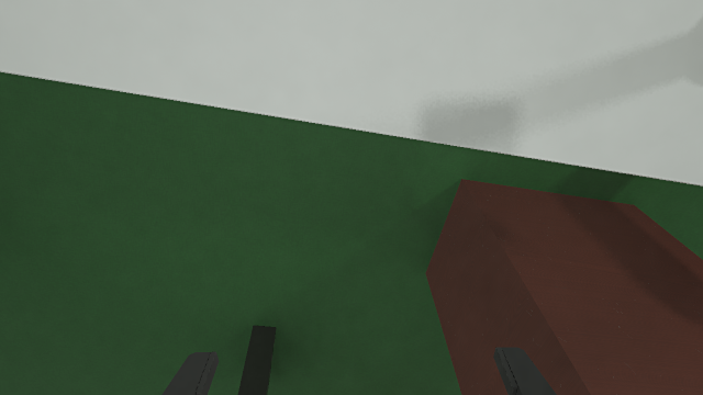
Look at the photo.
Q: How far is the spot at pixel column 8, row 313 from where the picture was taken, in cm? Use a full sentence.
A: From the lens, the spot at pixel column 8, row 313 is about 172.9 cm away.
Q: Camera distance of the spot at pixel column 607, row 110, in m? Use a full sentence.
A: Relative to the camera, the spot at pixel column 607, row 110 sits at a depth of 0.409 m.
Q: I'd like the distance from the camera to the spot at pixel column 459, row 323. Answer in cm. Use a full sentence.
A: From the viewpoint of this photo, the spot at pixel column 459, row 323 is 130.8 cm away.
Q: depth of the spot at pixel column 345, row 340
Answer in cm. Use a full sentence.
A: Measured from the camera, the spot at pixel column 345, row 340 is 192.6 cm away.
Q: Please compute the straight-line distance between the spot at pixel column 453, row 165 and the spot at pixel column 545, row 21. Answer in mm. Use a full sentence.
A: The vector from the spot at pixel column 453, row 165 to the spot at pixel column 545, row 21 has a length of 1088 mm.
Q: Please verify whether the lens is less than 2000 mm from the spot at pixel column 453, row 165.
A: Yes.
